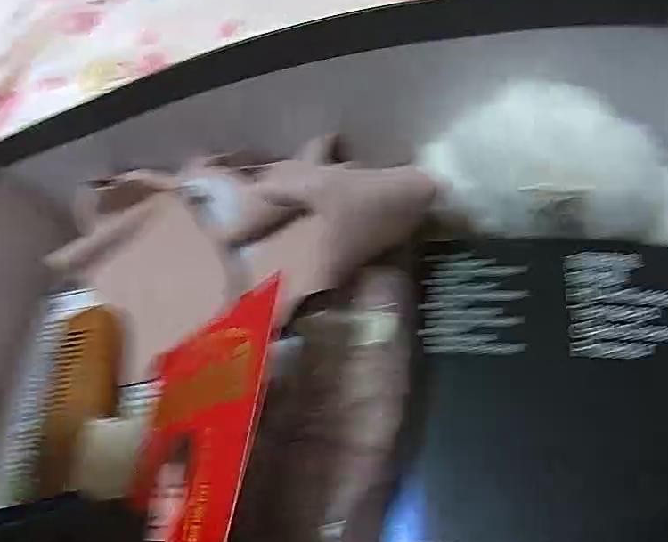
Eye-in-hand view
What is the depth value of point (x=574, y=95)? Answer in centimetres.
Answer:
15.4 centimetres
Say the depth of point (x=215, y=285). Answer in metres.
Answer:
0.190 metres
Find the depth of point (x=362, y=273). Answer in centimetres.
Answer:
15.5 centimetres
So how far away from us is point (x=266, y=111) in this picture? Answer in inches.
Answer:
7.6 inches
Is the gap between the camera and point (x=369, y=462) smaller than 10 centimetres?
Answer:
no
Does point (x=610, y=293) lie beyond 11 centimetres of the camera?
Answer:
yes
